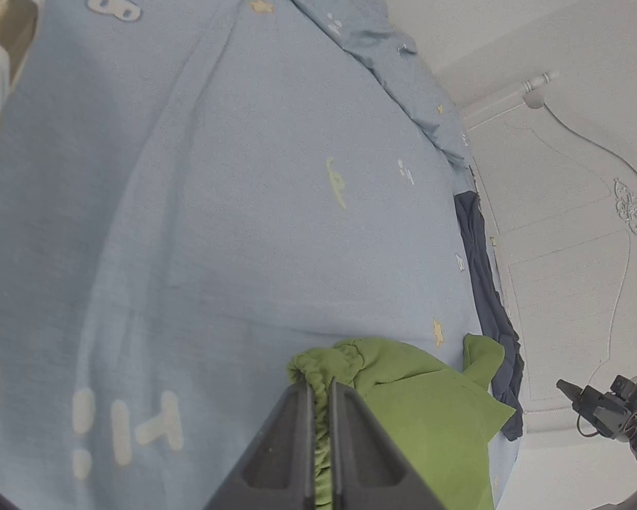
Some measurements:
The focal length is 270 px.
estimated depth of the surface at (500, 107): 38.7 inches
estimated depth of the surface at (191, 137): 5.4 inches
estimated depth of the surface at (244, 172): 6.4 inches
